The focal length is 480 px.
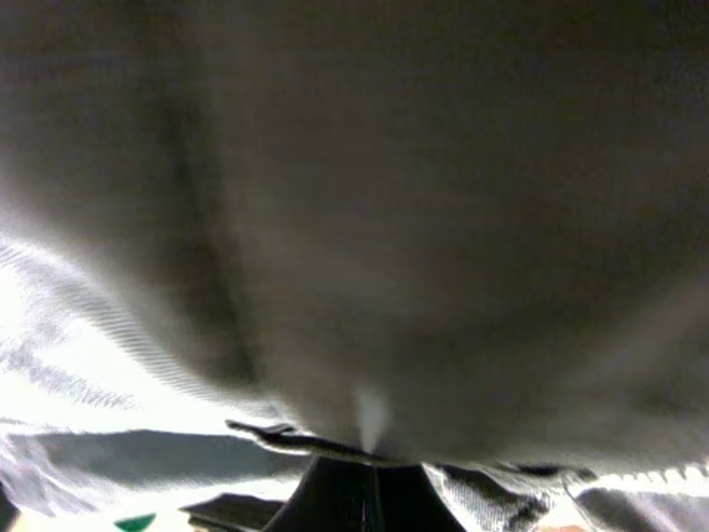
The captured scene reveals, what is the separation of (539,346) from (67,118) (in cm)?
8.0

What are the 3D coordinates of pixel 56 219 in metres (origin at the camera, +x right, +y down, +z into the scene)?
(-0.048, -0.007, 0.077)

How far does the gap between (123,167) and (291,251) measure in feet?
0.089

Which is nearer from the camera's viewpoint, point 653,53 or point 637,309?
point 653,53

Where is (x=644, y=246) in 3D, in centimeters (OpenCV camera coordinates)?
(4.2, -0.3, 6.7)

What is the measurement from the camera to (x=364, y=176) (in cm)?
6.4

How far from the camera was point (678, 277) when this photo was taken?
7.1 centimetres

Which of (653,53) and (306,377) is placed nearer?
(653,53)

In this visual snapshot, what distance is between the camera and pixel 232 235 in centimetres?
7.5

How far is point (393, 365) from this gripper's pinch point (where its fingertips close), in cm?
2.0

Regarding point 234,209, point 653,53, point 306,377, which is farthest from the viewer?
point 306,377

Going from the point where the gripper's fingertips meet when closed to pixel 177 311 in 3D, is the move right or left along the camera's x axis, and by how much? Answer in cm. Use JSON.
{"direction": "left", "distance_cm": 3.4}

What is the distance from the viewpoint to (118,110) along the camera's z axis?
64 mm

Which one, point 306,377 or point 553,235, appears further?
point 306,377

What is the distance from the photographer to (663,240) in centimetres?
6.6

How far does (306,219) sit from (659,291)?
55 millimetres

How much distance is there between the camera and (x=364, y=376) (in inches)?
3.49

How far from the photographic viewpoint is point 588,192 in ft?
0.204

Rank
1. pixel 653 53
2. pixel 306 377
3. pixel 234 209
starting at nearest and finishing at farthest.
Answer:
pixel 653 53 < pixel 234 209 < pixel 306 377

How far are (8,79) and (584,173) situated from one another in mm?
75

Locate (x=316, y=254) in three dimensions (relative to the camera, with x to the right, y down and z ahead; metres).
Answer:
(-0.006, -0.002, 0.073)

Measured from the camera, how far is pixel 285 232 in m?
0.072

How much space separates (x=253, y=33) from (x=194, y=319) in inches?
2.10

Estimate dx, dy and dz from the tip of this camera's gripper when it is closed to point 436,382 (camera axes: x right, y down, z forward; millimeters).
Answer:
(13, -13, -7)

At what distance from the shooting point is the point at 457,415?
3.67 inches
